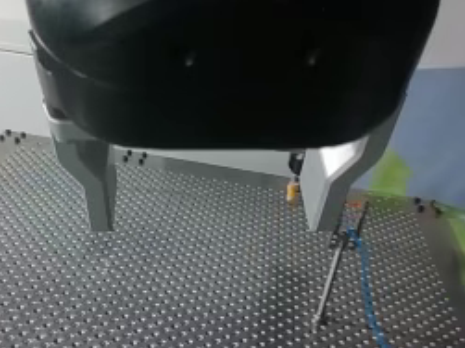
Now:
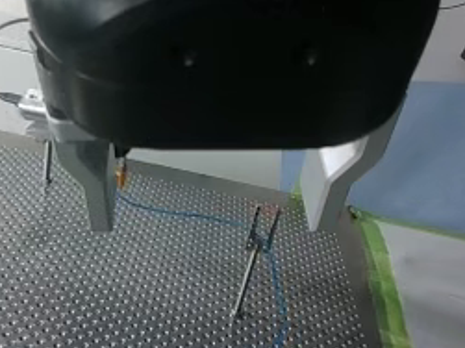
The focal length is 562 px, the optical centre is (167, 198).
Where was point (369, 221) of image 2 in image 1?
[456, 216]
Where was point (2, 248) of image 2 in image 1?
[67, 256]
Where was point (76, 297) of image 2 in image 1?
[146, 304]
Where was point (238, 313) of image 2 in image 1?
[321, 319]
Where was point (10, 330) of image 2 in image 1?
[79, 339]
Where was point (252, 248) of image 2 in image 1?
[337, 246]
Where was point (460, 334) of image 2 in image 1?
out of view
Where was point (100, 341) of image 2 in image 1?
out of view
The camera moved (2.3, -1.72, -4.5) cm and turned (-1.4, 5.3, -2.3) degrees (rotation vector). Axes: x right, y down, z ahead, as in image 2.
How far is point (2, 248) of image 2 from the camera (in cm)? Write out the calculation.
Same point in image 1: (67, 256)
Lens distortion: small
Corrected for the turn = (67, 256) rotated by (1.4, -5.3, 2.3) degrees = (11, 238)
Disparity in y = 238 - 248 = -10 px
Pixels from centre = 238 - 198 = 40 px
Depth = (focal length * move down - pixels from centre * move ahead) / disparity = (562 * (-1.72) - 40 * (-4.5)) / (-10) = (-966.64 - (-180)) / (-10) = -786.64 / (-10) = 78.7 cm
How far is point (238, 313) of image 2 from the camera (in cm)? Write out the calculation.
Same point in image 1: (321, 319)
Lens distortion: small
Corrected for the turn = (321, 319) rotated by (1.4, -5.3, 2.3) degrees = (261, 307)
Disparity in x = 261 - 238 = 23 px
Pixels from centre = 261 - 167 = 94 px
Depth = (focal length * move right - pixels from centre * move ahead) / disparity = (562 * 2.3 - 94 * (-4.5)) / 23 = (1292.6 - (-423)) / 23 = 1715.6 / 23 = 74.6 cm
